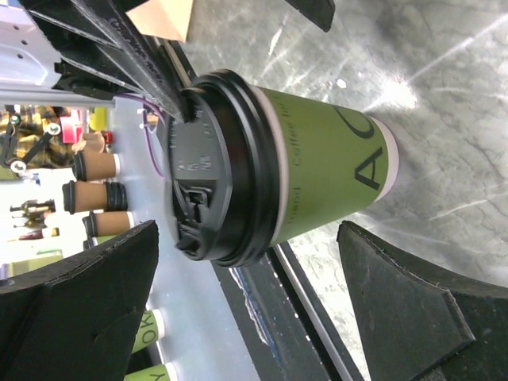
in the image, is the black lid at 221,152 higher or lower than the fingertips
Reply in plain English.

In the image, the black lid at 221,152 appears higher than the fingertips.

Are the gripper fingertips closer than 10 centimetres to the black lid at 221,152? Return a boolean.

true

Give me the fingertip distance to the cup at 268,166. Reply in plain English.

The cup at 268,166 lies roughly 4.1 centimetres from the fingertips.

